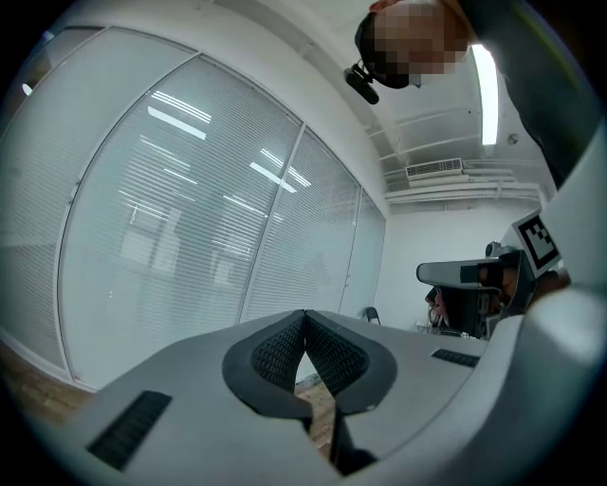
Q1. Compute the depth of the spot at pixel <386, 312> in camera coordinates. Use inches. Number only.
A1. 79.1

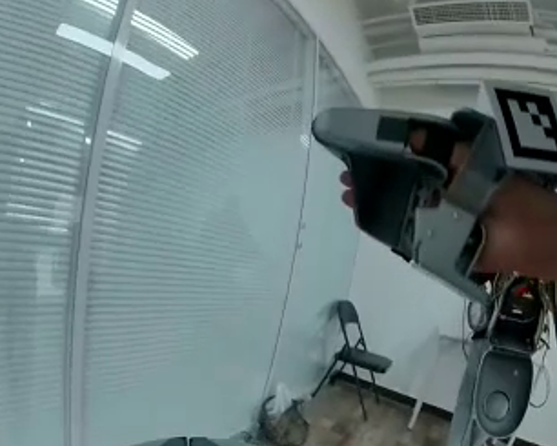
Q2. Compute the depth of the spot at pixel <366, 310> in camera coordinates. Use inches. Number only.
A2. 89.6

